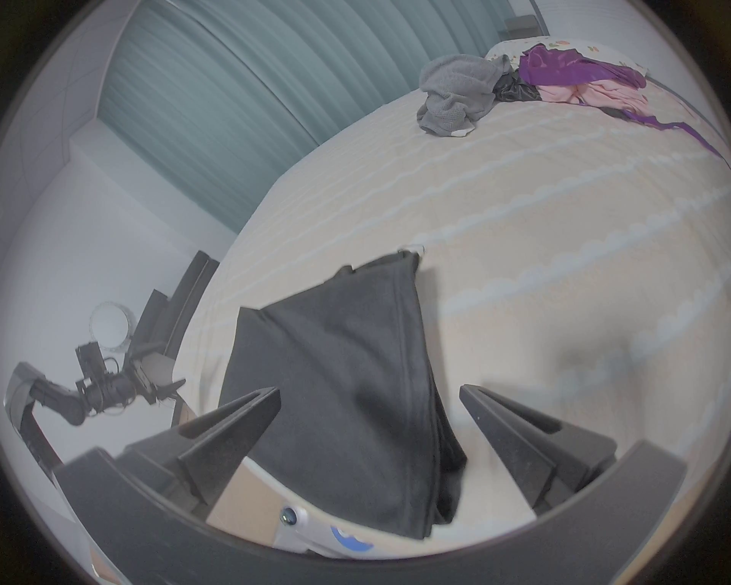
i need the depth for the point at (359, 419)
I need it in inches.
It's about 5.0 in away.

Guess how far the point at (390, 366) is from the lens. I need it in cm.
Maybe 13.8 cm.

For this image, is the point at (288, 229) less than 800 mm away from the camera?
Yes

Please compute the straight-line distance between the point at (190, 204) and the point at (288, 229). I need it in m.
~2.441 m

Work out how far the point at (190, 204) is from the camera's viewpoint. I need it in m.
It's 1.732 m away.

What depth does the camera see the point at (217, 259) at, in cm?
Looks like 202.0 cm.

